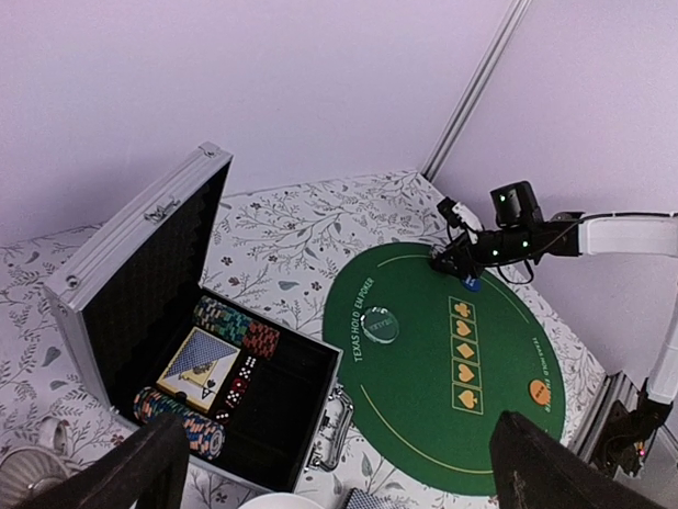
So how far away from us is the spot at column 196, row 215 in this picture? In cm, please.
36.3 centimetres
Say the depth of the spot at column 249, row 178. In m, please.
0.649 metres
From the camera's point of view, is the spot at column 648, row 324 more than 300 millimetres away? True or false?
true
